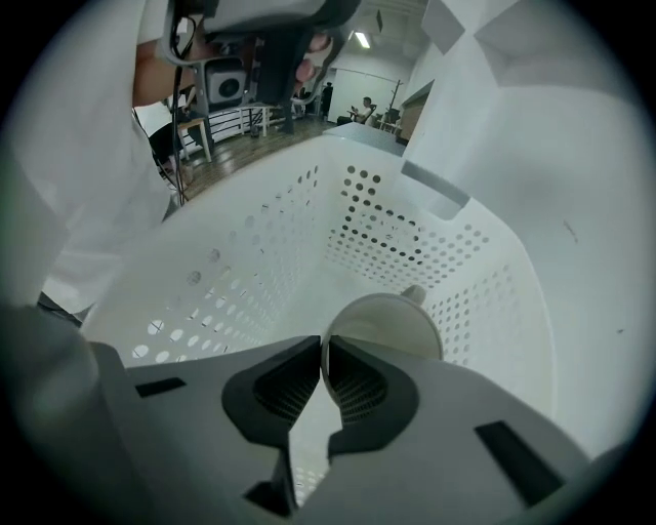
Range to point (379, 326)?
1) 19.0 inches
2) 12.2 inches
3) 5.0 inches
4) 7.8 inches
3)
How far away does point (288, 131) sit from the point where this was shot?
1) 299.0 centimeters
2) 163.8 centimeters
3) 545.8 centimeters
1)
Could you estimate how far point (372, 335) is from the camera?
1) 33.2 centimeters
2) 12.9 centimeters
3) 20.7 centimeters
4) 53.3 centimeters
2)
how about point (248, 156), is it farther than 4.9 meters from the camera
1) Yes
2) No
2)
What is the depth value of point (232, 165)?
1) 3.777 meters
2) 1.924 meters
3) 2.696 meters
2)
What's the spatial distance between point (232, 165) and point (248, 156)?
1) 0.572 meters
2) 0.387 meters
2)
